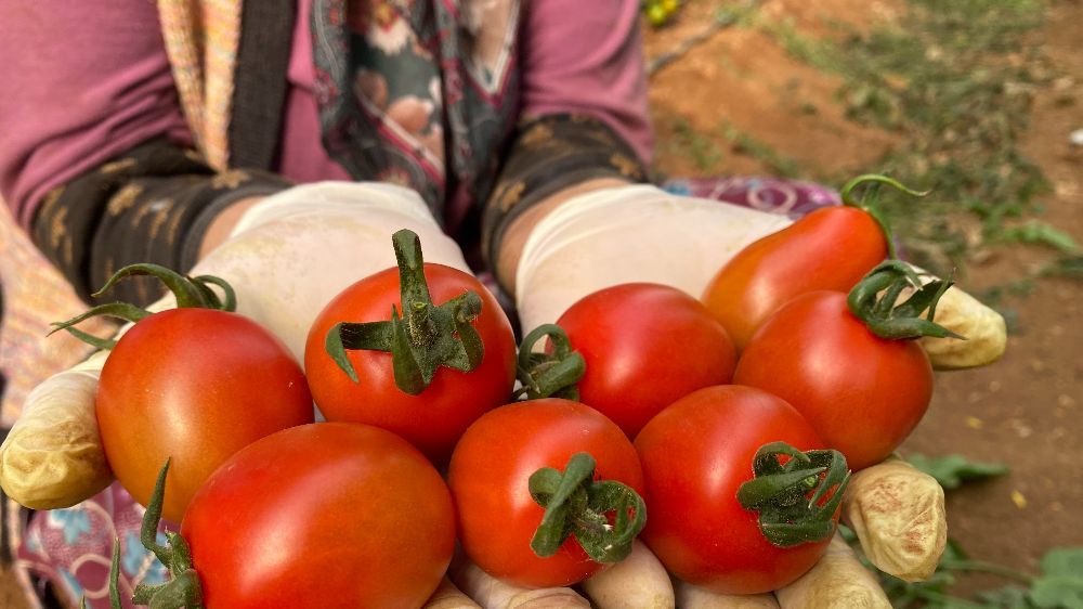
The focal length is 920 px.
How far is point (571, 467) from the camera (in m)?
0.201
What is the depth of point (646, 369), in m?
0.240
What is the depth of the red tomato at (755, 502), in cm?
21.0
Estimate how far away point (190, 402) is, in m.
0.218
